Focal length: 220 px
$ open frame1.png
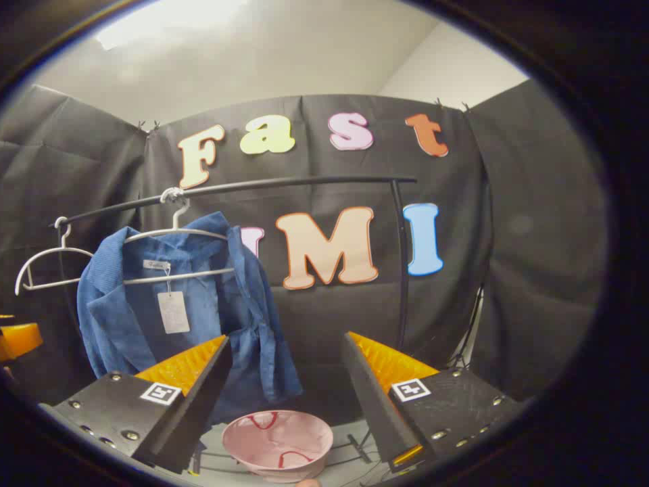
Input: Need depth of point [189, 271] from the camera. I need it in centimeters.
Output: approx. 37.1 cm
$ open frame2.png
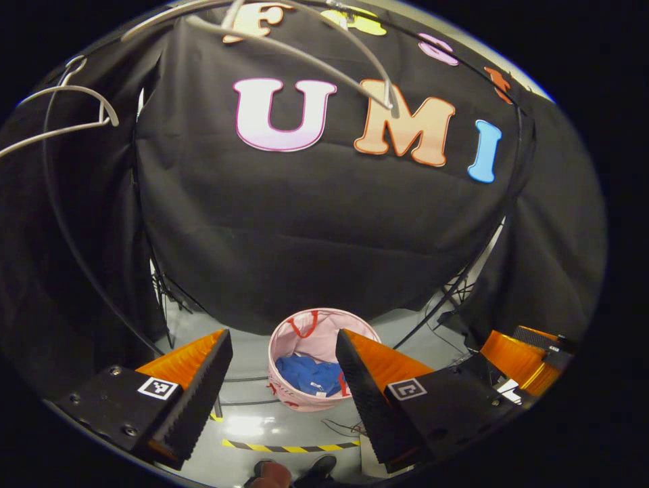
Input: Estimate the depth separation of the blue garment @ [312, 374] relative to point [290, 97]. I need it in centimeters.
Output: approx. 19.9 cm
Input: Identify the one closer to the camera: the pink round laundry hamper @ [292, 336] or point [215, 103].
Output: point [215, 103]
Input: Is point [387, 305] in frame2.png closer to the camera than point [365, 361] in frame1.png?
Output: no
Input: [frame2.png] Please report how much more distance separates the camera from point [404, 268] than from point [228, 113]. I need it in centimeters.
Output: approx. 31.0 cm
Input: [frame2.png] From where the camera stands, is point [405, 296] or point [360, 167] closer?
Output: point [360, 167]
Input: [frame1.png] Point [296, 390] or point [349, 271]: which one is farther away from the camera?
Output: point [349, 271]
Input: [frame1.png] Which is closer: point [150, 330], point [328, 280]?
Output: point [150, 330]
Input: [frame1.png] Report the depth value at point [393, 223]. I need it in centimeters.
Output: approx. 78.4 cm
